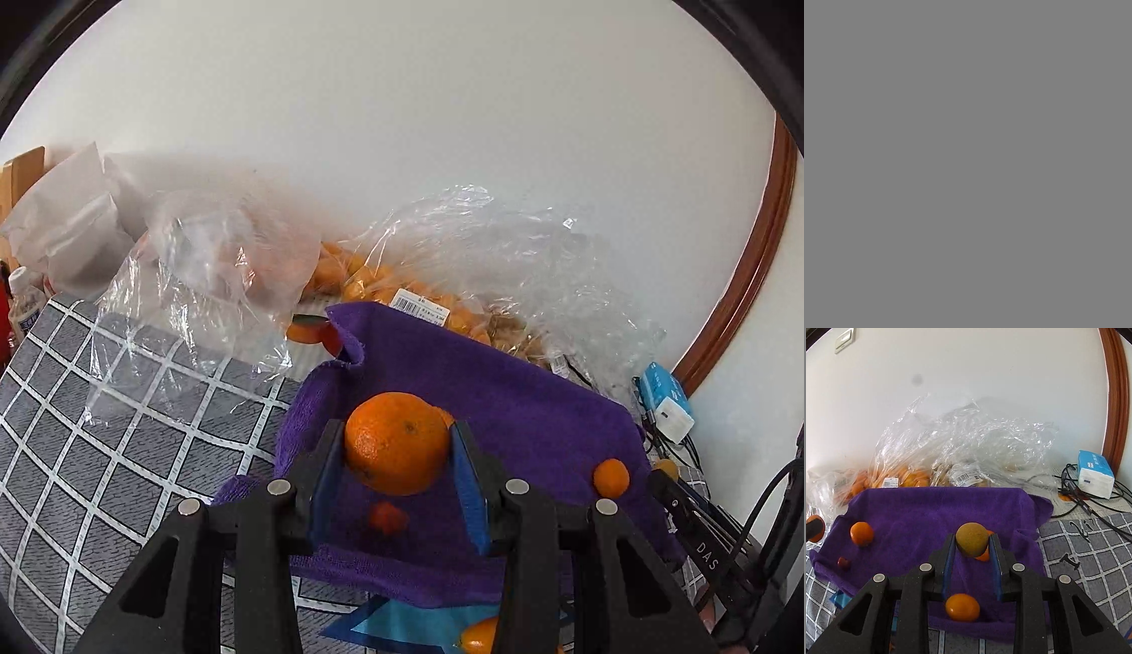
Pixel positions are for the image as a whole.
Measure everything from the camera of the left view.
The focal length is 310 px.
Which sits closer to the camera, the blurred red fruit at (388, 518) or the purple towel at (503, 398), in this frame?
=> the blurred red fruit
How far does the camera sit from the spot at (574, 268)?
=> 14 inches
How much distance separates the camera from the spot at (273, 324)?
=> 8 inches
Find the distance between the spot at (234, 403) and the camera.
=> 7 inches
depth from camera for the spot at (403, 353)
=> 10 inches
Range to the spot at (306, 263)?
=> 10 inches
